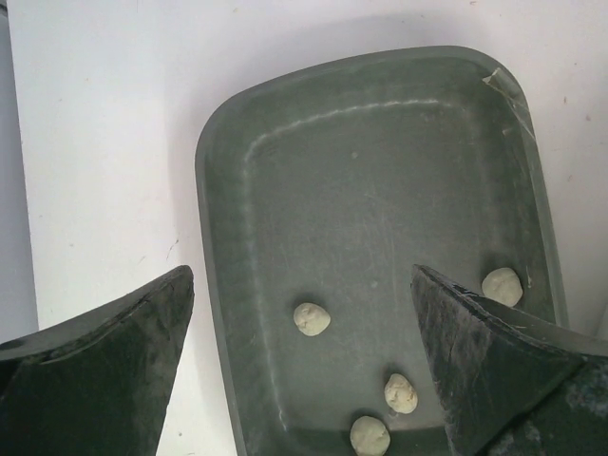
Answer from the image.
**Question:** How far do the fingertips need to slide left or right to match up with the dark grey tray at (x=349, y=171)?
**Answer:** right by 4 centimetres

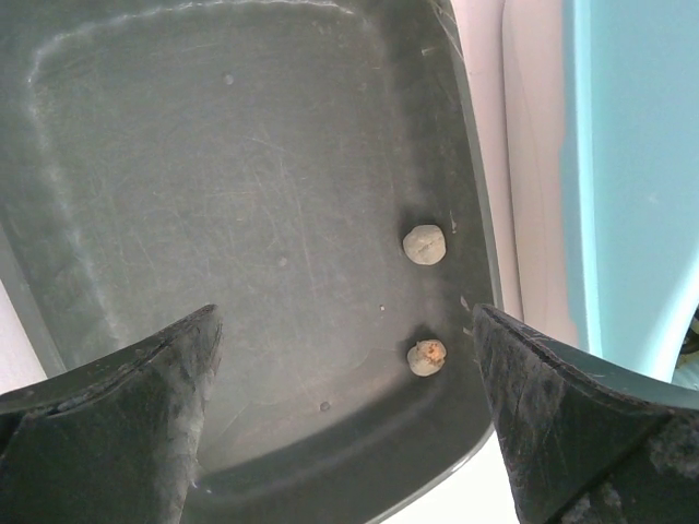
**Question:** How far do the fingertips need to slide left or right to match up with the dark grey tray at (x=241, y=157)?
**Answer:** left by 7 centimetres

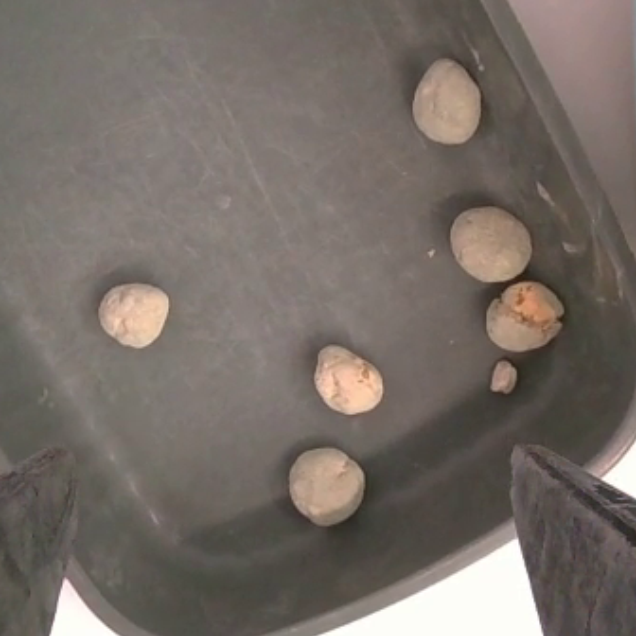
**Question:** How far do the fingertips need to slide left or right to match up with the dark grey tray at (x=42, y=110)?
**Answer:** left by 12 centimetres

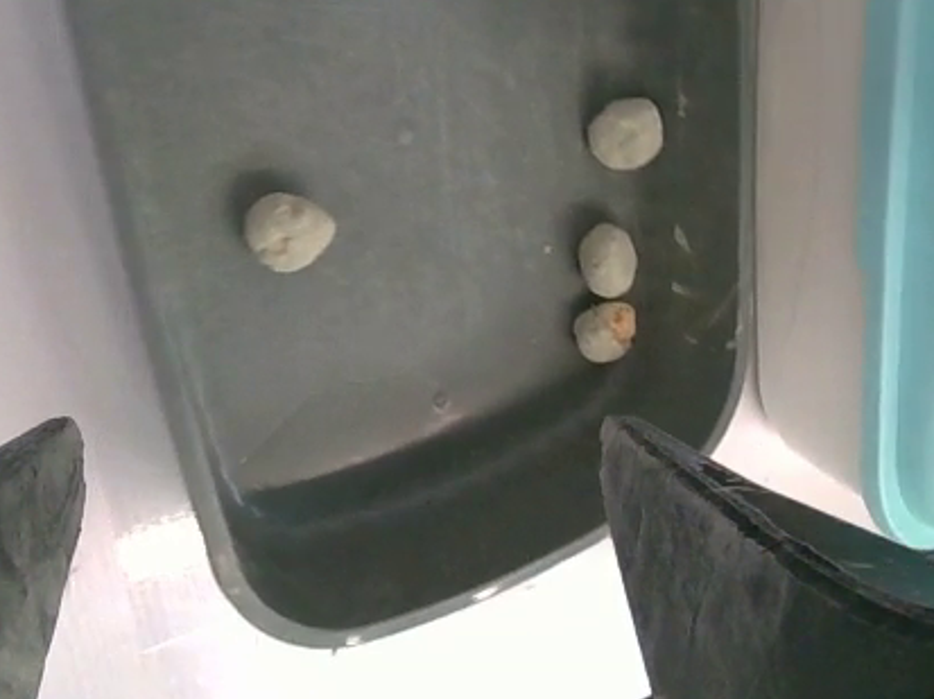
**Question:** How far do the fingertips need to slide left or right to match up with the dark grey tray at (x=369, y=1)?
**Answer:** right by 1 centimetre

